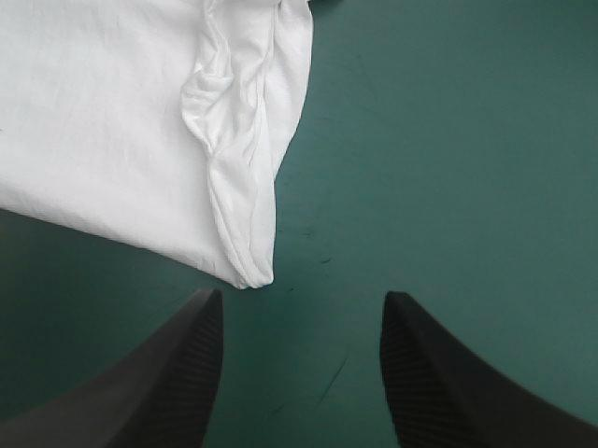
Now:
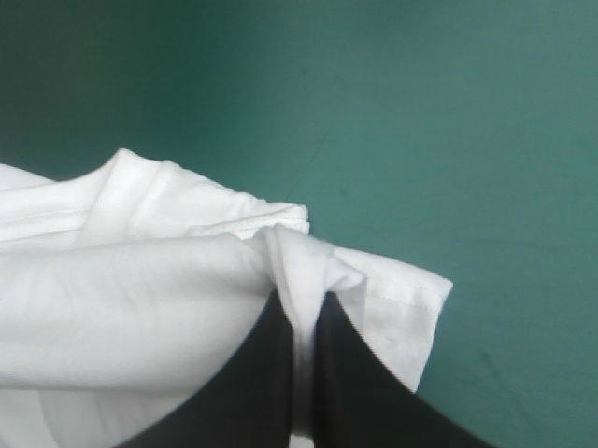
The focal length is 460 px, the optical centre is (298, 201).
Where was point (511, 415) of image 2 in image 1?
[366, 89]
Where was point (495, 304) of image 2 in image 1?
[371, 36]
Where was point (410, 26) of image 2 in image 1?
out of view
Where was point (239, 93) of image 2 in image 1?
out of view
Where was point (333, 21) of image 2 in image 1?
out of view
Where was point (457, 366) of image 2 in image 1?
[344, 62]
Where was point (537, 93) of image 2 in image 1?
out of view
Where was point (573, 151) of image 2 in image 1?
out of view
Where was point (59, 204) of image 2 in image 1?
out of view
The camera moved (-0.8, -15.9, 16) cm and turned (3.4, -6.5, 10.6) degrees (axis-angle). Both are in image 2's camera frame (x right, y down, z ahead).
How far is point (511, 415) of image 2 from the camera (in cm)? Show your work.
Match in image 1: (366, 89)
Lens distortion: small
Corrected for the turn = (366, 89) rotated by (-3.4, 6.5, -10.6) degrees = (399, 100)
Disparity in y = 100 − 415 = -315 px
Pixels from centre = 100 − 201 = -101 px
Depth = (focal length × move down − pixels from centre × move ahead) / disparity = (460 × (-15.9) − (-101) × 16) / (-315) = (-7314 − (-1616)) / (-315) = -5698 / (-315) = 18.1 cm
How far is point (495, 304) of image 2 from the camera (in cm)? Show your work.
Match in image 1: (371, 36)
Lens distortion: small
Corrected for the turn = (371, 36) rotated by (-3.4, 6.5, -10.6) degrees = (394, 48)
Disparity in y = 48 − 304 = -256 px
Pixels from centre = 48 − 201 = -153 px
Depth = (focal length × move down − pixels from centre × move ahead) / disparity = (460 × (-15.9) − (-153) × 16) / (-256) = (-7314 − (-2448)) / (-256) = -4866 / (-256) = 19.0 cm
